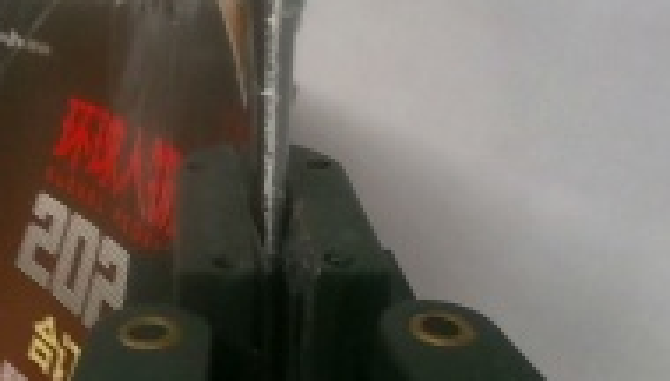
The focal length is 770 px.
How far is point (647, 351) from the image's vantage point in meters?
0.144

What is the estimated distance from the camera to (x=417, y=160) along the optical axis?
0.170 m

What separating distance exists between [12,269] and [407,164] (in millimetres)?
114

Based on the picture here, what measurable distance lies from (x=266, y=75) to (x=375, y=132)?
0.083 m

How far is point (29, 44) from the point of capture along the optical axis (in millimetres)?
222

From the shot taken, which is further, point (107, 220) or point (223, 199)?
point (107, 220)

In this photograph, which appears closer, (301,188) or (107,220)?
(301,188)

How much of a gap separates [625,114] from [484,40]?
32 mm

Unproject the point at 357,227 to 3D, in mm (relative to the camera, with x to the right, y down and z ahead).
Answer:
(2, 4, 89)

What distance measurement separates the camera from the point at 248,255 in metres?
0.082

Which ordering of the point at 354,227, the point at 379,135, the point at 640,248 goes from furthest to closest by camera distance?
the point at 379,135
the point at 640,248
the point at 354,227

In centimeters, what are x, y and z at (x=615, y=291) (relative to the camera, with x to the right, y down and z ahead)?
(4.8, 1.7, 14.8)

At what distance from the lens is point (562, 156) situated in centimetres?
15.7

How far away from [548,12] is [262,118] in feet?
0.297

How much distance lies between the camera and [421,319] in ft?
0.251

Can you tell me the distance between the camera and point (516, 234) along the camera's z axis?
0.158 m

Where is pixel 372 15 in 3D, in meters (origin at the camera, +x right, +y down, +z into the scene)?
(0.008, -0.041, 0.183)

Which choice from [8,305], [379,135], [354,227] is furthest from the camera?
[8,305]

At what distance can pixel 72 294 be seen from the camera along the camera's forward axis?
0.624ft

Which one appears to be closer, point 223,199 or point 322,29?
point 223,199

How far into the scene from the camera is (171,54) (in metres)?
0.186
